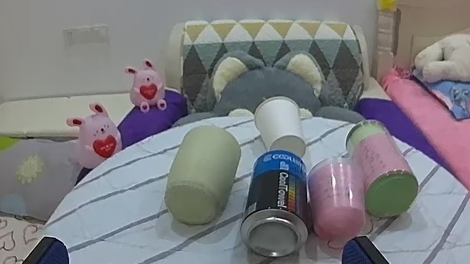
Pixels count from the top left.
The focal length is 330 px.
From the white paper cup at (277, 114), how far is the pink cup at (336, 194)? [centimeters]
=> Around 18.3 cm.
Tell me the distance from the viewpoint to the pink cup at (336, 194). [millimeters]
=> The pink cup at (336, 194) sits about 302 mm away.
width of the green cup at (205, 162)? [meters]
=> 0.070 m or so.
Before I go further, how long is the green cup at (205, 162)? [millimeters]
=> About 121 mm.
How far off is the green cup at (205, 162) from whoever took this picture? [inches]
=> Looks like 14.0 in.
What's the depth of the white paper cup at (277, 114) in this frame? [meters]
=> 0.460 m, roughly.
